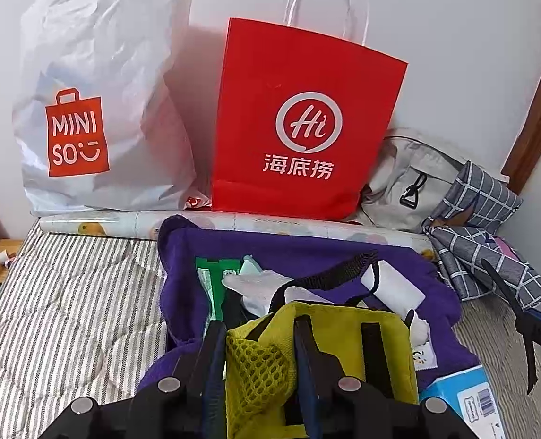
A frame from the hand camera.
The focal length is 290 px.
| the red paper bag located at (300, 126) vs the spot at (494, 137) nearer | The red paper bag located at (300, 126). |
| the spot at (52, 220) vs the white Miniso bag located at (97, 107) nearer | The white Miniso bag located at (97, 107). |
| the striped quilt located at (64, 306) vs the spot at (439, 190) nearer | The striped quilt located at (64, 306). |
| the spot at (145, 124) vs the purple cloth located at (300, 254) nearer | The spot at (145, 124). |
| the spot at (306, 232) z distance from camera | 374 mm. |
